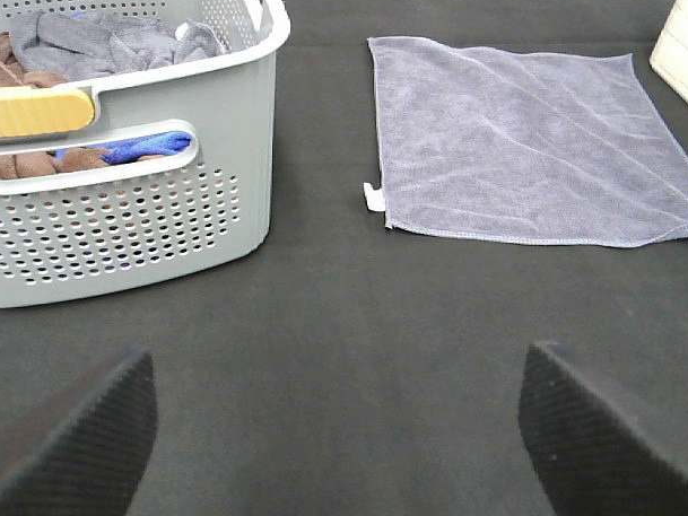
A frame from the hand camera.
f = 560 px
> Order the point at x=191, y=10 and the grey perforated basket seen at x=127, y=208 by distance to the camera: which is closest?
grey perforated basket seen at x=127, y=208
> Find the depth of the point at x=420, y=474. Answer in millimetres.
365
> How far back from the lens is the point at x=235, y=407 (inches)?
15.0
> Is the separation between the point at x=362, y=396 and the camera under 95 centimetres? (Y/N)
Y
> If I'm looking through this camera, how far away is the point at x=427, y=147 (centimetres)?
57.5
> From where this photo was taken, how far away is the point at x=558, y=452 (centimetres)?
10.7
